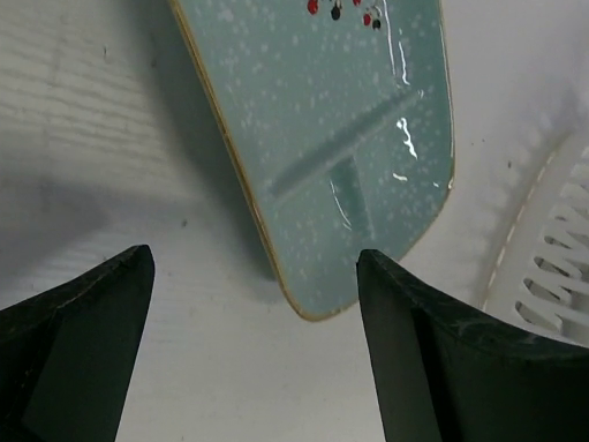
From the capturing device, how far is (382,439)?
339mm

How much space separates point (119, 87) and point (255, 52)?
0.06 metres

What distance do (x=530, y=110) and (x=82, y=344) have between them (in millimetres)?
382

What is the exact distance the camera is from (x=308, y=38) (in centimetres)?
18.8

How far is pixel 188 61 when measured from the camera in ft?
0.54

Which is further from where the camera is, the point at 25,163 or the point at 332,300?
the point at 332,300

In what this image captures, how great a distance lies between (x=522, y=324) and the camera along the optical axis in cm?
36.3

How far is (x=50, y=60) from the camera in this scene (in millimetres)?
134

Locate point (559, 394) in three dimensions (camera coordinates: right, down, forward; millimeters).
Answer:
(28, 19, 50)

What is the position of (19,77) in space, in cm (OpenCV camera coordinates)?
(-8.3, -4.3, 12.9)

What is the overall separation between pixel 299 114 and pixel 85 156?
0.299ft

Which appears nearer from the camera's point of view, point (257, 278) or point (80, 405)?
point (80, 405)

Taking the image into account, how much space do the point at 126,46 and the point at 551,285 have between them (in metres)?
0.34

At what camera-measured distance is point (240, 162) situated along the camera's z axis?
16.7 centimetres

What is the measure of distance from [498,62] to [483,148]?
0.06 meters

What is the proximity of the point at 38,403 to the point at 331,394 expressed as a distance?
226 millimetres

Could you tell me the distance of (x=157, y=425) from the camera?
19.7cm

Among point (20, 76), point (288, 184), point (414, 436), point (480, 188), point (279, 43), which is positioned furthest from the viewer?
point (480, 188)

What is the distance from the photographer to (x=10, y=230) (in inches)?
5.46

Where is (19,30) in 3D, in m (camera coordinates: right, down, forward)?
(-0.081, -0.056, 0.126)

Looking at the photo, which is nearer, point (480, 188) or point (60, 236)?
point (60, 236)

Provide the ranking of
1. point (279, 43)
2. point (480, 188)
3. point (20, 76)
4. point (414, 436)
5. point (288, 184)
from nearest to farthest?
point (414, 436), point (20, 76), point (279, 43), point (288, 184), point (480, 188)

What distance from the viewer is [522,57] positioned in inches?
13.50
